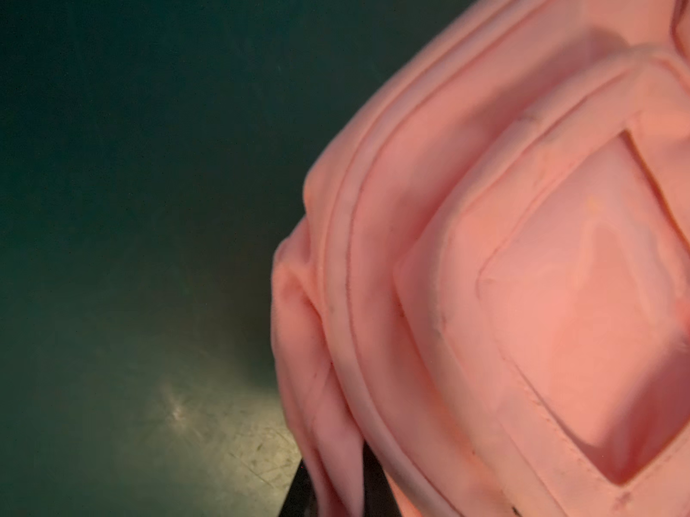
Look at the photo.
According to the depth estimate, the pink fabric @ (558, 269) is 9.8 cm from the camera.
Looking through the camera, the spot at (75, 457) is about 11.8 cm away.
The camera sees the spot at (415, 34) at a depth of 11.9 cm.
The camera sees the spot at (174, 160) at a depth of 11.7 cm.
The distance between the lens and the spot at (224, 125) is 11.9 cm.
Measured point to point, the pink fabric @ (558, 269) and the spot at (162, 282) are 14.9 cm apart.
